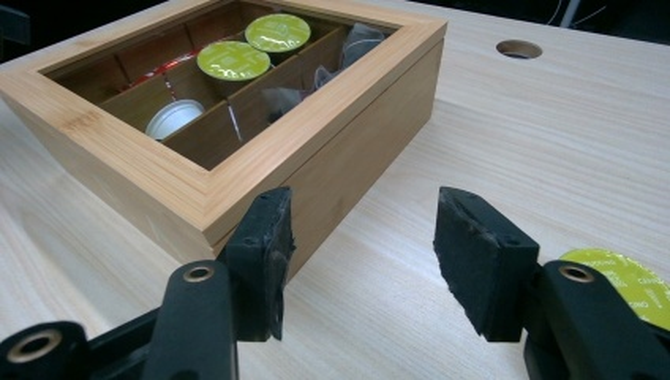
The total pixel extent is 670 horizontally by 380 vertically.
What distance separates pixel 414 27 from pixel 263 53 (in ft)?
0.384

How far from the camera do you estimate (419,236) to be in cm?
22.6

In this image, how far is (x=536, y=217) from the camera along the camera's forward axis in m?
0.231

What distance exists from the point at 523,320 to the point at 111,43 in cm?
32.0

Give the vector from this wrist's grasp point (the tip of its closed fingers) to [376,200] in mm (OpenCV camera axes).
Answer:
(22, 1, 138)

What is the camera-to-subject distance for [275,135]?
0.168 meters

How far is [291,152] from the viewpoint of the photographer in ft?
0.522

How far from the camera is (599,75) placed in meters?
0.349

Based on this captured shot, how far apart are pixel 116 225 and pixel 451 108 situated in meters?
0.297

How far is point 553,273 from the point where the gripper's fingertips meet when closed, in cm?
5.8

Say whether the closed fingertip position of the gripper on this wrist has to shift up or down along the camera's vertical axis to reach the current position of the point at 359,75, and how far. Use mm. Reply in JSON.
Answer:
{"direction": "up", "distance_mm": 75}

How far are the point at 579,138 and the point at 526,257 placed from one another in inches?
10.91

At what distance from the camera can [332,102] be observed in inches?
7.33

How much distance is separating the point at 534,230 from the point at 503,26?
0.335 m

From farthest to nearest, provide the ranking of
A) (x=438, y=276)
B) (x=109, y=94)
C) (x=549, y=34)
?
(x=549, y=34) > (x=109, y=94) > (x=438, y=276)

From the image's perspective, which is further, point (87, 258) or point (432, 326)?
point (87, 258)

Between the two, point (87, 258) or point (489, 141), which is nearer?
point (87, 258)

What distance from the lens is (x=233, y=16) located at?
0.350m

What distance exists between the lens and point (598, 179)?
0.825 ft

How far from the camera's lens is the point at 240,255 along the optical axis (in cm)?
7.0

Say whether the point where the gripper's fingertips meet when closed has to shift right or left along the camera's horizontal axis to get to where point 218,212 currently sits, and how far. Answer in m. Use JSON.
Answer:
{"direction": "left", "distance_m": 0.055}

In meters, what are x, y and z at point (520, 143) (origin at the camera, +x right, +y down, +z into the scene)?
(0.155, -0.038, 0.284)

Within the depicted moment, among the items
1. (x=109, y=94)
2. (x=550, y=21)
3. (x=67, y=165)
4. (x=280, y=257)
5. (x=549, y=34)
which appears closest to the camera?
(x=280, y=257)

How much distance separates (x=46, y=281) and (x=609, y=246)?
357mm

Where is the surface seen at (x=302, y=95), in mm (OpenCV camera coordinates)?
(-19, -57, 211)

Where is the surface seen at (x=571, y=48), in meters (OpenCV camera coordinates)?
(0.273, -0.163, 0.393)

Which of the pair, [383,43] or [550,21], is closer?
[383,43]
